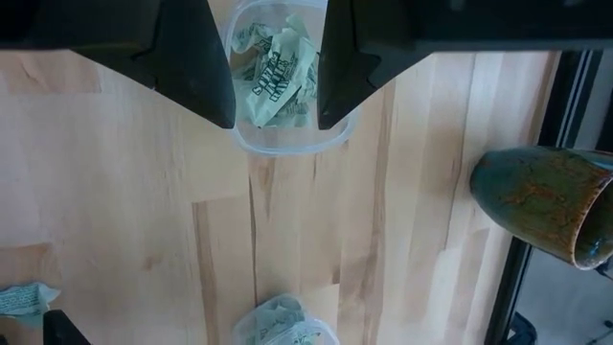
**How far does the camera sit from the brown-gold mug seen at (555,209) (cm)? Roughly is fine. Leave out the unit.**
25

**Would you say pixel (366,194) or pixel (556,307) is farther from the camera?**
pixel (556,307)

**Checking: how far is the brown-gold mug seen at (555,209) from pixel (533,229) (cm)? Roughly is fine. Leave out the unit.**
3

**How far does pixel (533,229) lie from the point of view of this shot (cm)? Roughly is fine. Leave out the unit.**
27

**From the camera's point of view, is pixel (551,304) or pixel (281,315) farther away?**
pixel (551,304)

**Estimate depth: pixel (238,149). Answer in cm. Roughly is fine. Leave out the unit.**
22

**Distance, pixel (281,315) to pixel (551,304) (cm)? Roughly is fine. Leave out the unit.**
310

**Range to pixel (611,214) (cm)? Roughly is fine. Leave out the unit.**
28

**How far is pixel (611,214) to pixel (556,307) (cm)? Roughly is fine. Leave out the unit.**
304

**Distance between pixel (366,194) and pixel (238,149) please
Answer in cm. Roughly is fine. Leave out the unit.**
13

